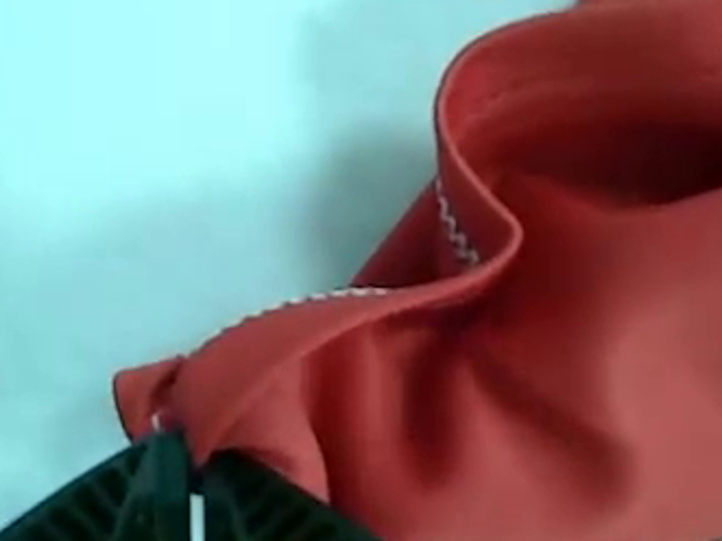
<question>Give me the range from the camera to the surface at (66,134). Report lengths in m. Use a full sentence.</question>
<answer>In this image, the depth of the surface at (66,134) is roughly 0.140 m.</answer>
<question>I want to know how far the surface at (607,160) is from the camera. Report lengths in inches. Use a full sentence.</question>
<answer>The camera is separated from the surface at (607,160) by 5.7 in.</answer>
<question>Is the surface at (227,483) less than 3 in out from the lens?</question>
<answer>No</answer>
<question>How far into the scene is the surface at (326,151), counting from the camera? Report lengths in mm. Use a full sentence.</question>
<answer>The distance from the camera to the surface at (326,151) is 143 mm.</answer>
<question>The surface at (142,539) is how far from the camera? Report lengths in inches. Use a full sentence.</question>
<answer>Relative to the camera, the surface at (142,539) sits at a depth of 4.4 in.</answer>
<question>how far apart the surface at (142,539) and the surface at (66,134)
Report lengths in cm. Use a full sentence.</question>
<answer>The direct distance between the surface at (142,539) and the surface at (66,134) works out to 6.1 cm.</answer>
